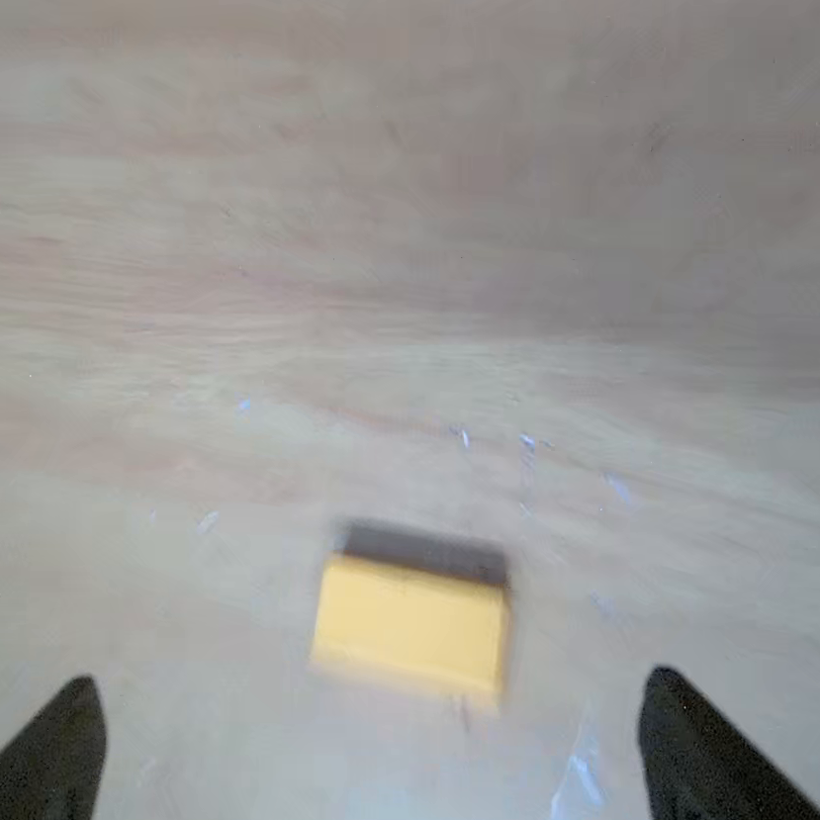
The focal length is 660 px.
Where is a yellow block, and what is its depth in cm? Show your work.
Pixel: (414, 626)
Edges: (319, 608), (505, 647)
Size in pixels = √((505 - 319)² + (647 - 608)²) = 190 px
Real size ≈ 6.3 cm
Distance from the camera = focal length · real size / size in pixels = 660 · 6.3 / 190 = 21.9 cm
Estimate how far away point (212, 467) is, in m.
0.273
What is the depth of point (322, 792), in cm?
22.8
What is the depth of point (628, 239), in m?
0.248
